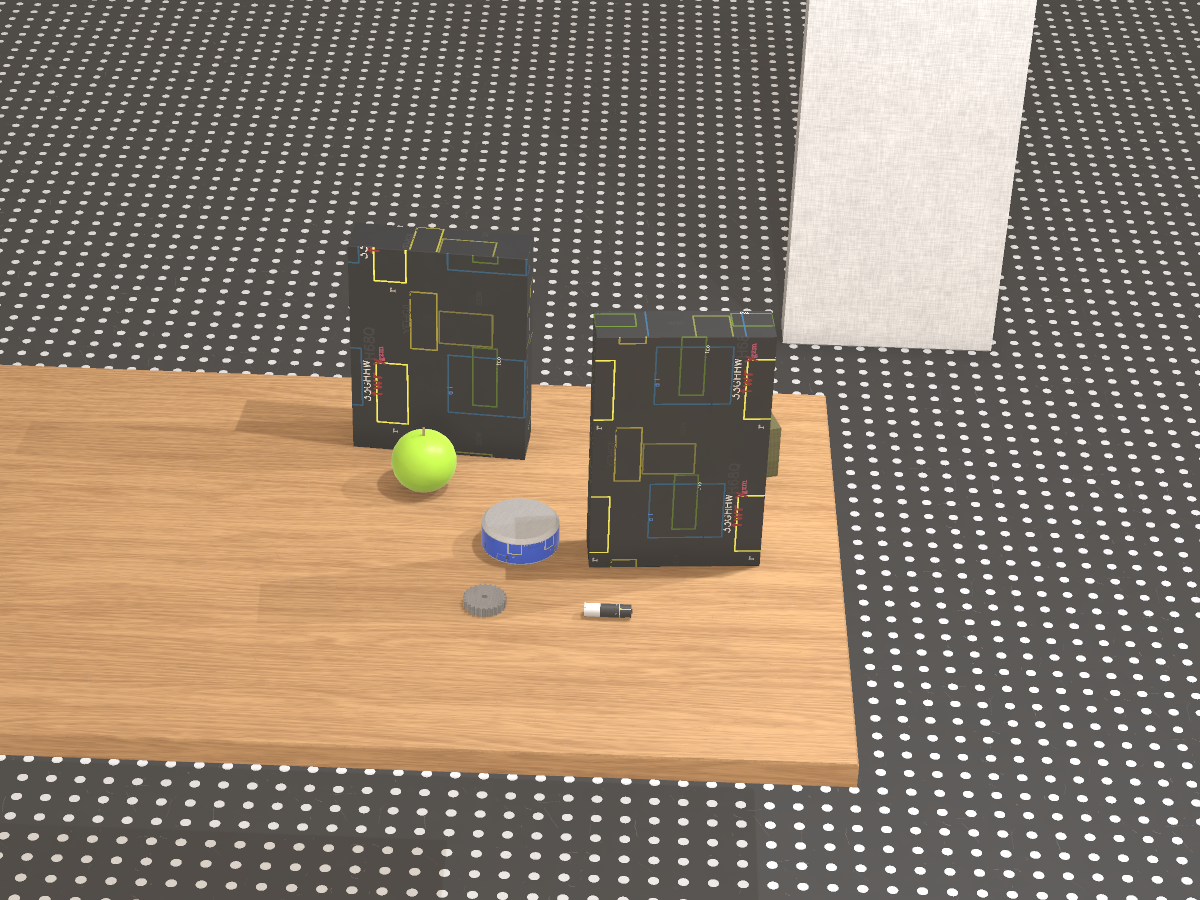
range the battery located at (608,610) to the gear located at (484,600) (m) ... 0.13
range pixel (395,468) to the box located at (679,437) (m) ... 0.36
range pixel (883,325) to the can located at (520,531) (m) ... 1.93
